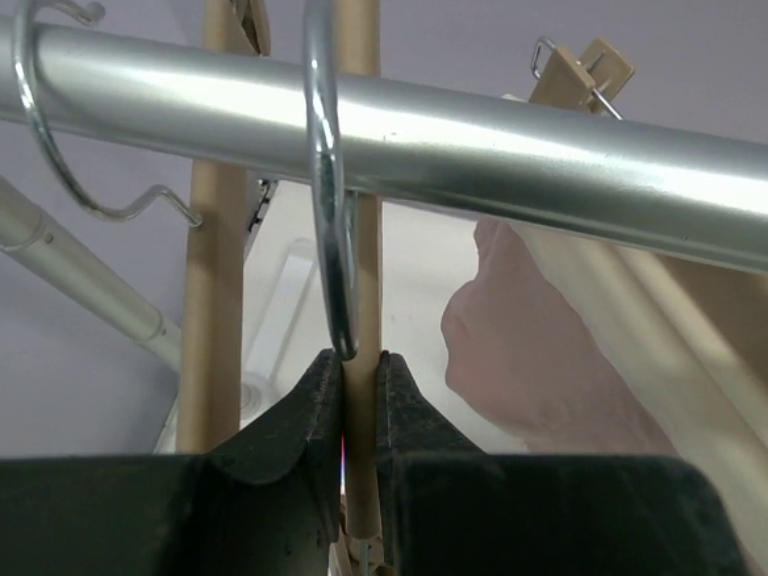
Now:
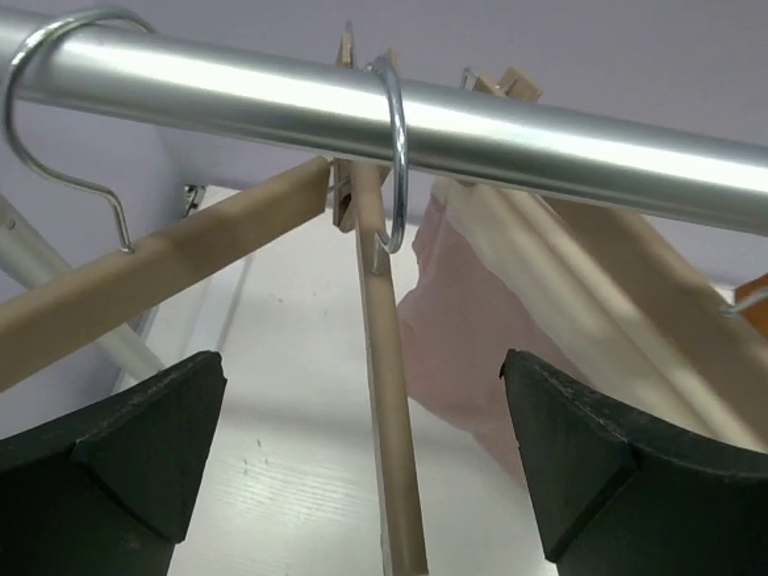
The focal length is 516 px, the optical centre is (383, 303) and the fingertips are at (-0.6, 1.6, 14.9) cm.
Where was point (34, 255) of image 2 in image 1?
[78, 266]
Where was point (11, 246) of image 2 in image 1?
[55, 261]
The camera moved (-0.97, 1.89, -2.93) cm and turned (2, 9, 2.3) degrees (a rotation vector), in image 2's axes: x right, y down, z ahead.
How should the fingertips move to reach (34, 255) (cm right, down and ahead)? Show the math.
Match in image 1: (78, 266)
Lens distortion: small
Corrected for the turn = (78, 266) rotated by (-2, -9, -2.3) degrees = (-44, 296)
Shift in x = -44 − 34 = -78 px
Pixels from centre = -44 − 383 = -427 px
Depth = (focal length × move right − pixels from centre × move ahead) ÷ shift = (516 × (-0.97) − (-427) × (-2.93)) ÷ (-78) = (-500.52 − 1251.11) ÷ (-78) = -1751.63 ÷ (-78) = 22.5 cm
Right of the camera ≈ -15.4 cm
Down from the camera ≈ -2.1 cm
From the fingertips = (right, down, depth) − fingertips = (-15.4, -2.1, 22.5) − (-0.6, 1.6, 14.9) = (-14.8, -3.7, 7.6) cm
Between the fingers? no
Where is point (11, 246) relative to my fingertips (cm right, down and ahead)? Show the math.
Match in image 1: (55, 261)
Lens distortion: small
Corrected for the turn = (55, 261) rotated by (-2, -9, -2.3) degrees = (-73, 292)
Shift in x = -73 − 11 = -84 px
Pixels from centre = -73 − 383 = -456 px
Depth = (focal length × move right − pixels from centre × move ahead) ÷ shift = (516 × (-0.97) − (-456) × (-2.93)) ÷ (-84) = (-500.52 − 1336.08) ÷ (-84) = -1836.6 ÷ (-84) = 21.9 cm
Right of the camera ≈ -16.0 cm
Down from the camera ≈ -2.4 cm
From the fingertips = (right, down, depth) − fingertips = (-16.0, -2.4, 21.9) − (-0.6, 1.6, 14.9) = (-15.4, -4.0, 7.0) cm
Between the fingers? no
